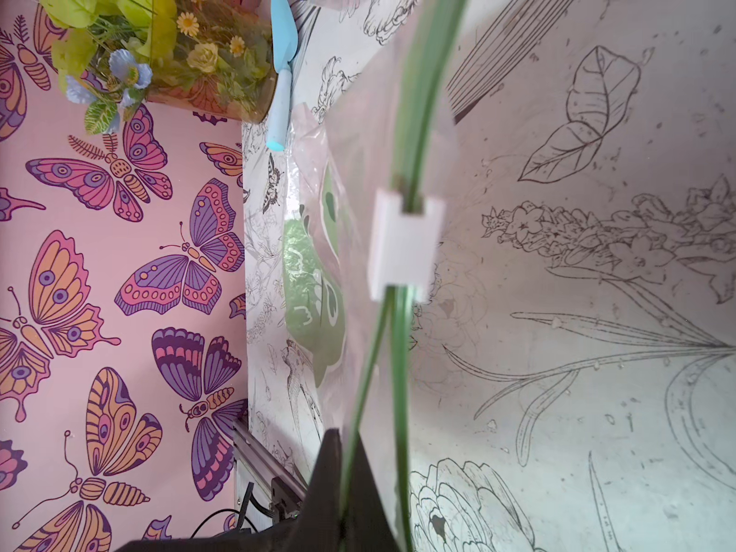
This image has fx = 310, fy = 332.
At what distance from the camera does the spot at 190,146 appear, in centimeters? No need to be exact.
Estimated at 60 cm.
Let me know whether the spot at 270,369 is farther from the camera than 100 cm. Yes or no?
no
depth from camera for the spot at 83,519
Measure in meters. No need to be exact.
The spot at 83,519 sits about 0.47 m away.
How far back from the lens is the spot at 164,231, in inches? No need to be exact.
Estimated at 22 in.
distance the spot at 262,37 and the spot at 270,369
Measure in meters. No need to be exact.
Just about 0.47 m.
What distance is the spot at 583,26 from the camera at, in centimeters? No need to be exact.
I'd say 17 cm.
